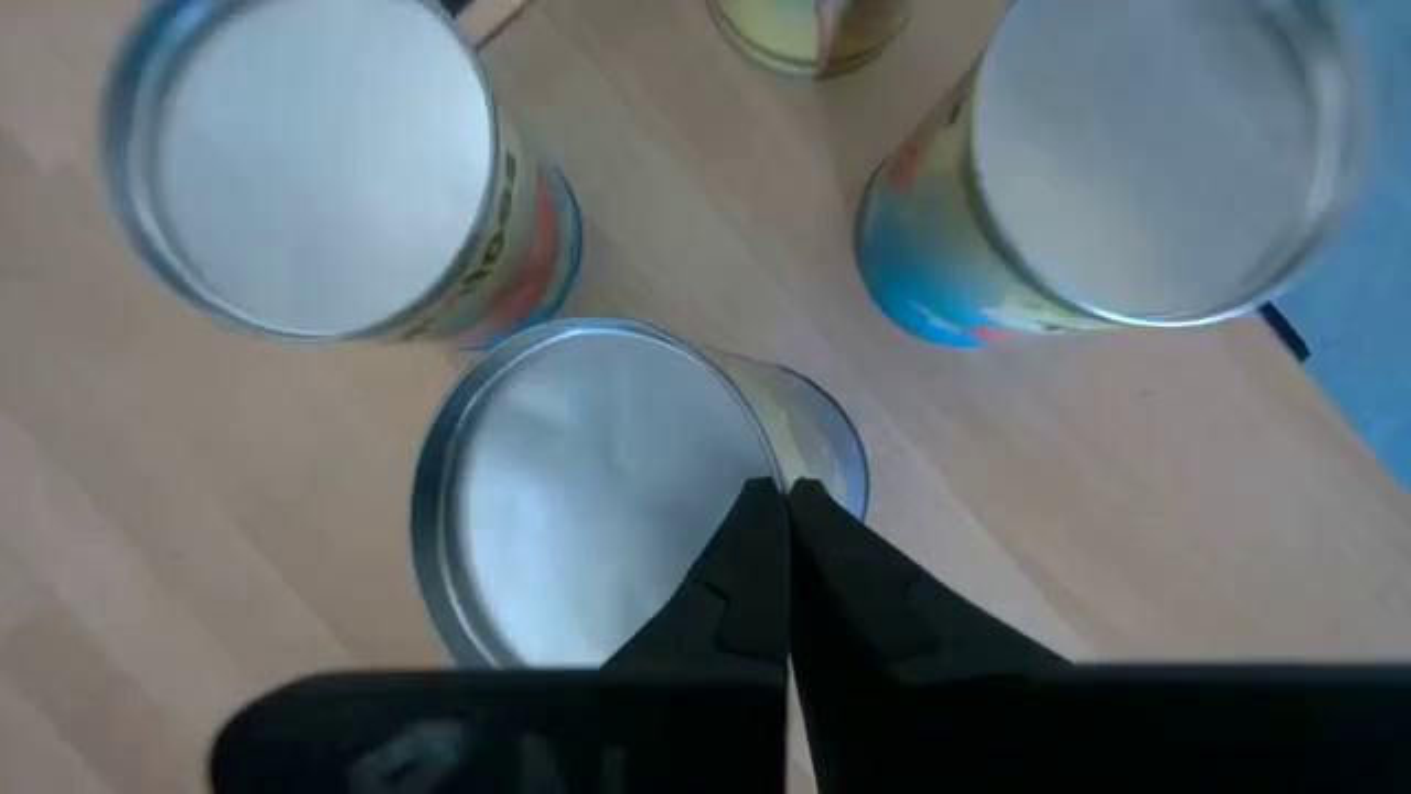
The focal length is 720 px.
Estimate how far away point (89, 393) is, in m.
0.371
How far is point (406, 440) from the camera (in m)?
0.370
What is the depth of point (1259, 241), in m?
0.123
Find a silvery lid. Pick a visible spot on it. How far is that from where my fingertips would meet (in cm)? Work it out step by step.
Where the fingertips would meet: at (771, 514), depth: about 10.9 cm
Silvery lid: at (1162, 113), depth: about 12.3 cm
Ahead = object depth - fingertip depth = 12.3 - 10.9 = 1.4 cm
Right of the fingertips: about 6.9 cm
Down from the fingertips: about -6.7 cm
Distance = sqrt(ahead^2 + right^2 + down^2) = sqrt(1.4^2 + 6.9^2 + (-6.7)^2) = 9.7 cm
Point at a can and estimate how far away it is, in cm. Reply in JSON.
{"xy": [345, 208], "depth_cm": 12.7}
